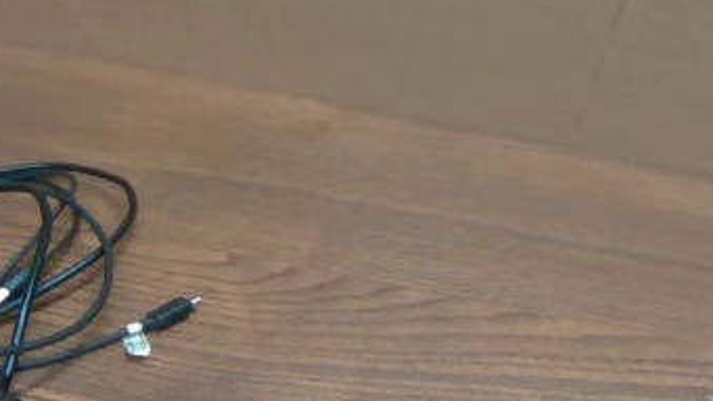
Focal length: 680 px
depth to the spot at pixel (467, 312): 39.1 centimetres
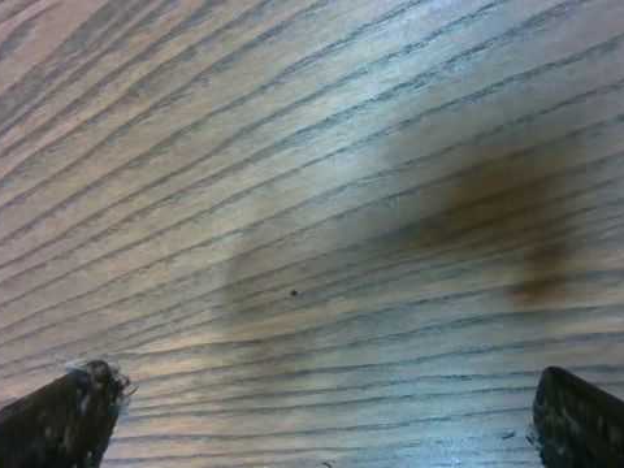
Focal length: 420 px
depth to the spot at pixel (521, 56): 10.5 centimetres
